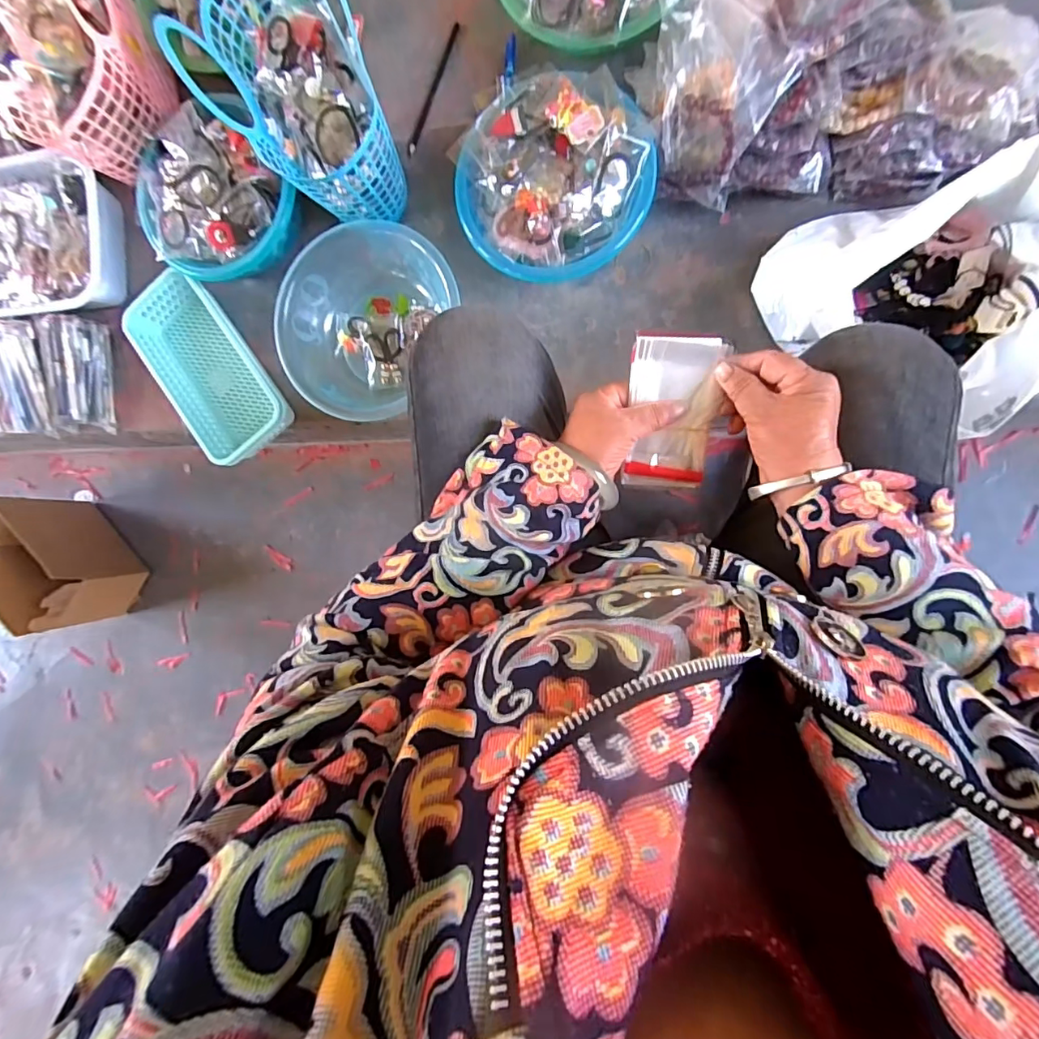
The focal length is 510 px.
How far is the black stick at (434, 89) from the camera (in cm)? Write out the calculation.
Endpoints: (458, 21), (407, 157)
Actual size ~ 19.3 cm
Size in the image = sqrt((458 - 407)**2 + (157 - 21)**2) = 145 px
Distance = focal length * actual size / size in the image = 510 * 19.3 / 145 = 67.9 cm
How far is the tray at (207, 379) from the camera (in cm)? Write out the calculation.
Endpoints: (147, 286), (260, 449)
Actual size ~ 28.1 cm
Size in the image = sqrt((260 - 147)**2 + (449 - 286)**2) = 198 px
Distance = focal length * actual size / size in the image = 510 * 28.1 / 198 = 72.4 cm
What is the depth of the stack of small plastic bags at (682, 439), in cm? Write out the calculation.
Endpoints: (683, 336), (670, 486)
Actual size ~ 12.1 cm
Size in the image = sqrt((683 - 670)**2 + (486 - 336)**2) = 151 px
Distance = focal length * actual size / size in the image = 510 * 12.1 / 151 = 40.9 cm
